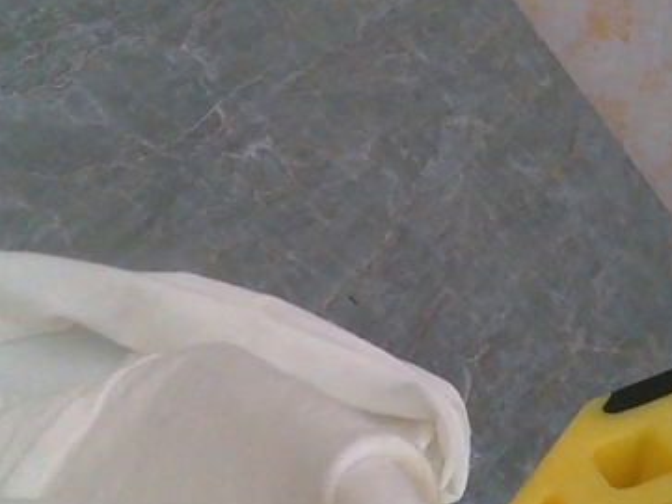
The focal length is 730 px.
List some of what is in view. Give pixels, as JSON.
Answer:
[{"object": "t-shirt", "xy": [40, 477]}]

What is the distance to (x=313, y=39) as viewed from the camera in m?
0.49

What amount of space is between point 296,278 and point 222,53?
0.494 feet

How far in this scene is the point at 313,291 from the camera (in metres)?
0.39

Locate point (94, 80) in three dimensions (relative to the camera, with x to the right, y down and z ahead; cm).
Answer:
(-12.5, -8.8, 38.6)

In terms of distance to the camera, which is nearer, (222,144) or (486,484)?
(486,484)

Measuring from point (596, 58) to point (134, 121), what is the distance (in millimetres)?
472

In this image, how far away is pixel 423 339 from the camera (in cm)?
40.9

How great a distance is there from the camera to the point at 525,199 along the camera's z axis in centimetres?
52.3

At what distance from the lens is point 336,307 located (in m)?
0.39

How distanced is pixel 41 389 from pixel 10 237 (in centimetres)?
7.3

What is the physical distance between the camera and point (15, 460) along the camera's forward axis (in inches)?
9.33

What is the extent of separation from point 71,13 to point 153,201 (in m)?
0.12

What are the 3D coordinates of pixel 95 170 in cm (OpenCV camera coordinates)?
(-11.6, -3.9, 35.9)

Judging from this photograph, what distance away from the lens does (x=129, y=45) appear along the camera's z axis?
41.1cm

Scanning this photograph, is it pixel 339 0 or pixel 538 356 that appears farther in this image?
pixel 339 0

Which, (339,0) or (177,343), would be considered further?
(339,0)

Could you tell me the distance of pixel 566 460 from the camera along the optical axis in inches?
3.94
